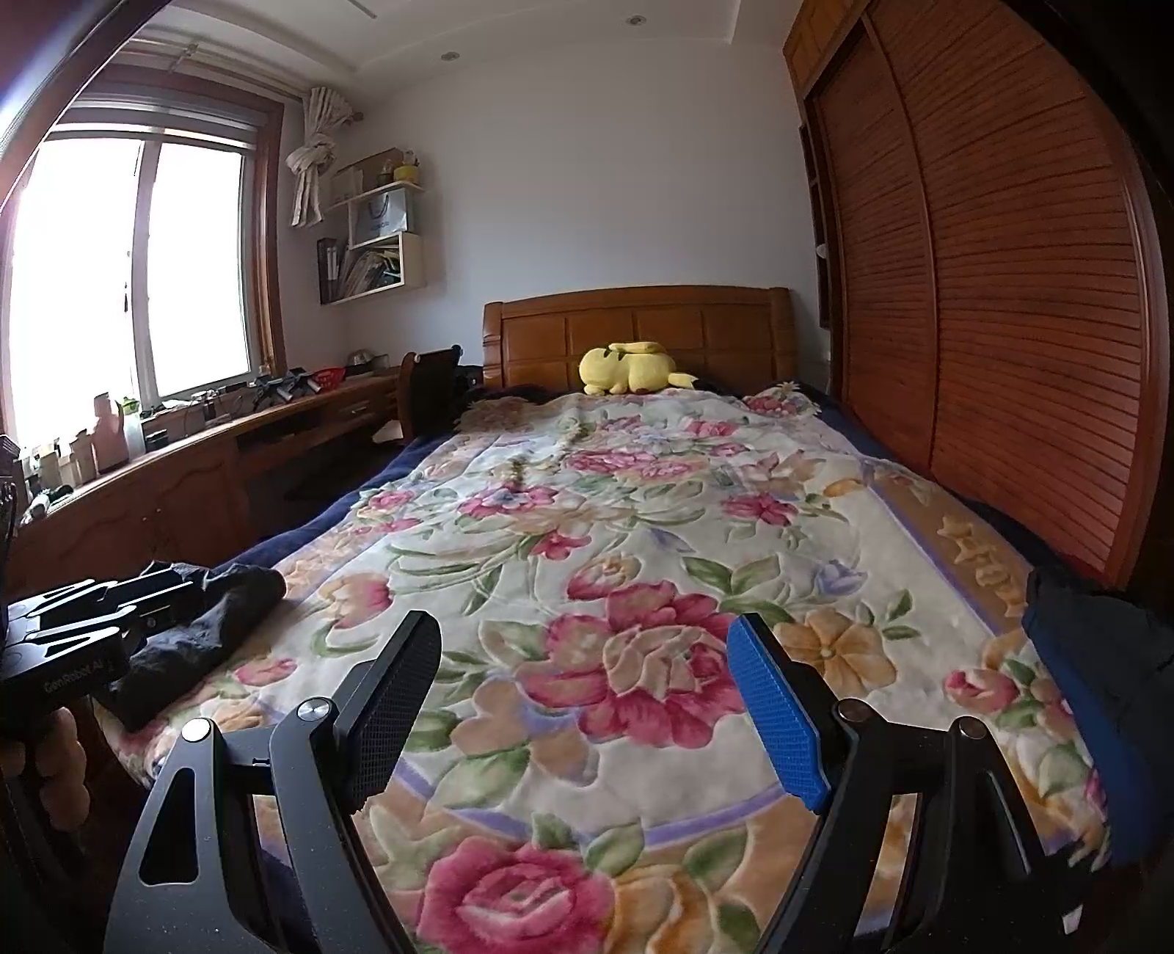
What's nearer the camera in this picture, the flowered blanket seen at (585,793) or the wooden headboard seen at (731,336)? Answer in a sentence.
Between the wooden headboard seen at (731,336) and the flowered blanket, the nearer to the camera turns out to be the flowered blanket.
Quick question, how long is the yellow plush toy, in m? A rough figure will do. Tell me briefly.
Along its longest axis, the yellow plush toy measures 0.4m.
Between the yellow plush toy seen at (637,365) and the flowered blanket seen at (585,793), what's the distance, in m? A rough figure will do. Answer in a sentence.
The flowered blanket seen at (585,793) lies at a distance from the yellow plush toy seen at (637,365) of about 1.6m.
